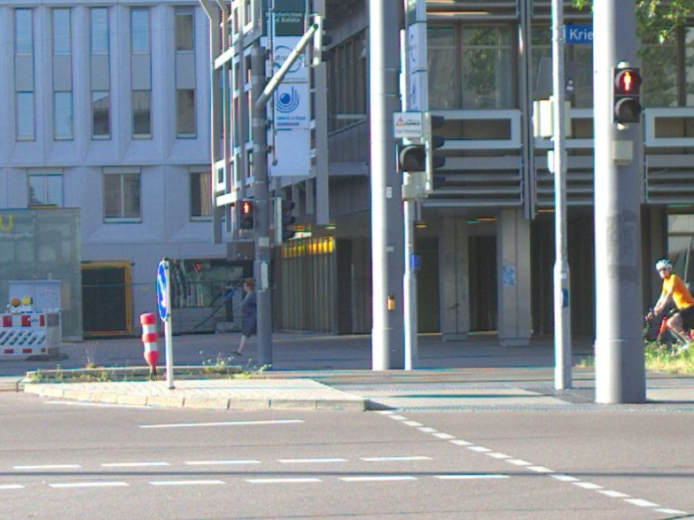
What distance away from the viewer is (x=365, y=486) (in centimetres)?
2043

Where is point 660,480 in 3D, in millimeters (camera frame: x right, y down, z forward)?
(2189, 1530, 21246)

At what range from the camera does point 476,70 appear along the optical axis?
238 ft

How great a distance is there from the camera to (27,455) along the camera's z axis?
23.7 m

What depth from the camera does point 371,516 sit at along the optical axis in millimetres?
18348

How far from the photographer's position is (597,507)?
62.9 ft

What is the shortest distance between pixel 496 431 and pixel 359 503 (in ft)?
22.1

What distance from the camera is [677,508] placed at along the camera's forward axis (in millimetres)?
19071

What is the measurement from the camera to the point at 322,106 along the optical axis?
67.0 metres

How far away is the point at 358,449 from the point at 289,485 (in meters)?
3.59

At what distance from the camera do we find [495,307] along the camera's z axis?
245 feet

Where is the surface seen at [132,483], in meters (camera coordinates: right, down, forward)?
(-1.47, 1.53, 20.79)

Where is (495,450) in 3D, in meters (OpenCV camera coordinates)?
(1.17, 1.50, 24.10)

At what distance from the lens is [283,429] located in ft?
86.4
